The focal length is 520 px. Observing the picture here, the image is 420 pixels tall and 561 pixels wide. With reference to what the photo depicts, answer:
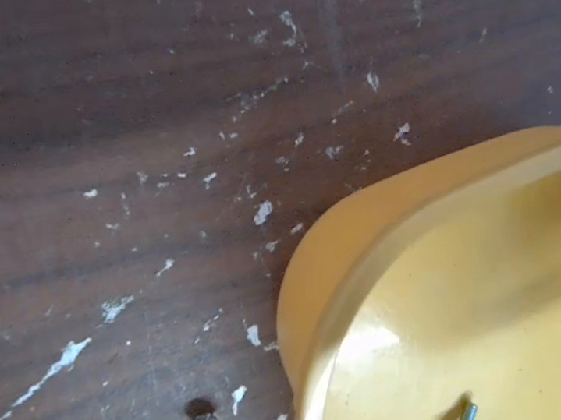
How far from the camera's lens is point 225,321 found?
17.9 centimetres

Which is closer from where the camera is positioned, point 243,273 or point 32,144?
point 32,144

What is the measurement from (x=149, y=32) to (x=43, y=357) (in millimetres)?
93

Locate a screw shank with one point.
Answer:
(468, 414)

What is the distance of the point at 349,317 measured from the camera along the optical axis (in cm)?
10.5

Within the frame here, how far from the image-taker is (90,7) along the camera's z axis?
0.488 ft

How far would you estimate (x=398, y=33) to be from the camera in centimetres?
17.4

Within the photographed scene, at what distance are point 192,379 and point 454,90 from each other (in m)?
0.130

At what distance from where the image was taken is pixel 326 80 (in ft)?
0.561

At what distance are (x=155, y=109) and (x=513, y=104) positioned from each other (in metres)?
0.132

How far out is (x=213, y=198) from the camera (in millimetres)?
169

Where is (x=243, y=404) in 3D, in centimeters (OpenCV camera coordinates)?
(-1.1, 6.1, 18.7)

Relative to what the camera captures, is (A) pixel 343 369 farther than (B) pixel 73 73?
Yes

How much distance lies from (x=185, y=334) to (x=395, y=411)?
86mm

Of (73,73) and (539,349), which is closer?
(73,73)

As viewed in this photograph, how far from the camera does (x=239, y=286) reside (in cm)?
17.8

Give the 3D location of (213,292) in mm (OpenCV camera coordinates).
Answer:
(-20, 24, 176)

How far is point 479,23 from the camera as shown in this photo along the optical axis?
18.2 cm
